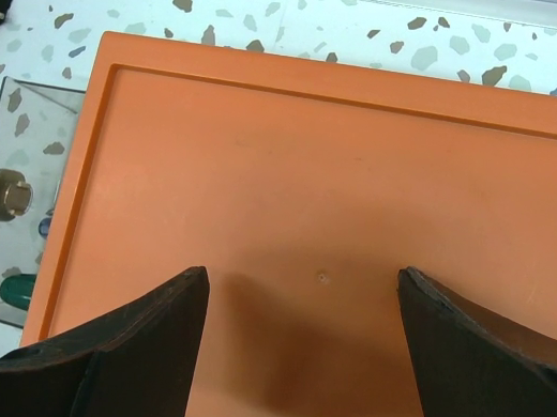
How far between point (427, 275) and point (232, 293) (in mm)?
72

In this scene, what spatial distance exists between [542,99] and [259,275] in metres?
0.119

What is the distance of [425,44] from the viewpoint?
0.304 metres

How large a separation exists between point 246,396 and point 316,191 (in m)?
0.080

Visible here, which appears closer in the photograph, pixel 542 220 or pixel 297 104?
pixel 542 220

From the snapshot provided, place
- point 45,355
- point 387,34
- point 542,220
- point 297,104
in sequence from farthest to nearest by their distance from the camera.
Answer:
point 387,34
point 297,104
point 542,220
point 45,355

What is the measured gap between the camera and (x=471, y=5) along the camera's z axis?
0.304m

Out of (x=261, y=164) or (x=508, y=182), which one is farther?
(x=261, y=164)

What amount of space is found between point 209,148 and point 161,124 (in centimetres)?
2.4

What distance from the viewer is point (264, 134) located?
0.166 meters

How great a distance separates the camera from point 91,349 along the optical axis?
75mm

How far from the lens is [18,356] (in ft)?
0.228

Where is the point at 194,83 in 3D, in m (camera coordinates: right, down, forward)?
(-0.034, -0.051, 0.175)

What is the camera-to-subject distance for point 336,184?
158 mm

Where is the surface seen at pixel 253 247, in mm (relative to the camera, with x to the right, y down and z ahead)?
(-9, 15, 162)

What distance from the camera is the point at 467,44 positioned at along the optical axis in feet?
0.976

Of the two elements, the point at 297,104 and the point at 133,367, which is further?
the point at 297,104

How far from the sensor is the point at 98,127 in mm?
181

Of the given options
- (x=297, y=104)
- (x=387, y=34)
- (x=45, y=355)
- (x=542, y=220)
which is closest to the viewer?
(x=45, y=355)

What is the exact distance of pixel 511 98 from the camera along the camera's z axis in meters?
0.145

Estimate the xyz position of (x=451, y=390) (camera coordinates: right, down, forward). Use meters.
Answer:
(0.039, 0.041, 0.091)

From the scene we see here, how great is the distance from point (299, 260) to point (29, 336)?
0.377ft

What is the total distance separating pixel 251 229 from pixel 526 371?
0.375 feet
